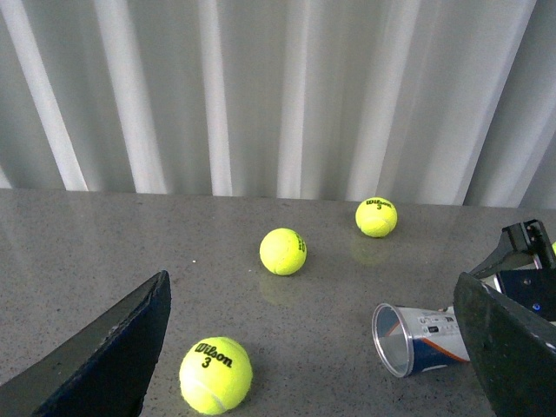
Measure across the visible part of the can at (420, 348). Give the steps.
True size: about 5.9 cm
Opposite edges: (411, 308), (426, 370)
Size in pixels = sqrt((426 - 411)^2 + (370 - 308)^2) = 64 px
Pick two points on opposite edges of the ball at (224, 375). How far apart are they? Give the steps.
True size: about 6.9 cm
Opposite edges: (179, 375), (253, 375)
Size in pixels = 253 - 179 = 74 px
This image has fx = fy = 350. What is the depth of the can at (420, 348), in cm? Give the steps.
Distance = focal length * true size / size in pixels = 350 * 5.9 / 64 = 32.3 cm
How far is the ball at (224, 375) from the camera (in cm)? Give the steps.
Distance = focal length * true size / size in pixels = 350 * 6.9 / 74 = 32.6 cm
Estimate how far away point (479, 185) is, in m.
0.716
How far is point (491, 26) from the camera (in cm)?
54.3
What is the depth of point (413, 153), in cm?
67.1
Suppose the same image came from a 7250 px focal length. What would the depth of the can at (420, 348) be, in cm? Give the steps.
Distance = focal length * true size / size in pixels = 7250 * 5.9 / 64 = 668.4 cm
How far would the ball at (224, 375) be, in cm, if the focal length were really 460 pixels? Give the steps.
Distance = focal length * true size / size in pixels = 460 * 6.9 / 74 = 42.9 cm
